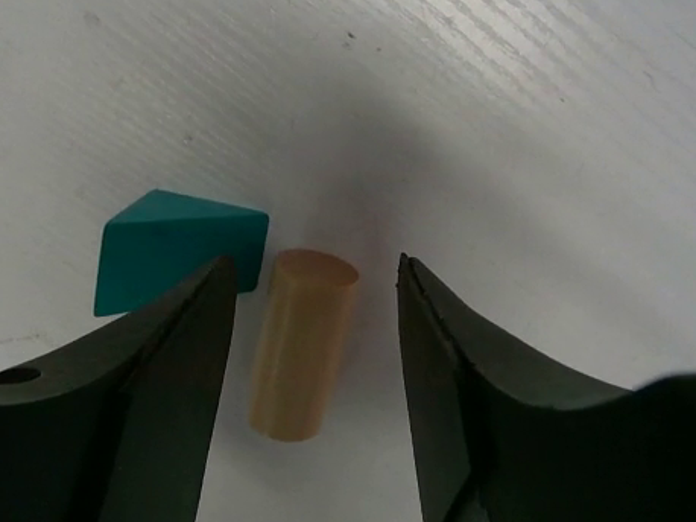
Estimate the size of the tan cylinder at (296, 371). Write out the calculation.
Physical size ≈ 5.4 cm
Opposite edges: (283, 441), (319, 252)
Size in pixels = √((319 - 283)² + (441 - 252)²) = 192 px
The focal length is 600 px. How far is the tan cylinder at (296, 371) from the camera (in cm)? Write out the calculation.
Depth = focal length · physical size / size in pixels = 600 · 5.4 / 192 = 16.9 cm
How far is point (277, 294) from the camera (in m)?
0.160
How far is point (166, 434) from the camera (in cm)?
9.2
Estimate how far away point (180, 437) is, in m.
0.100
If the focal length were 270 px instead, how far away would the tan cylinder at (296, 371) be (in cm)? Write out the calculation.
Depth = focal length · physical size / size in pixels = 270 · 5.4 / 192 = 7.6 cm
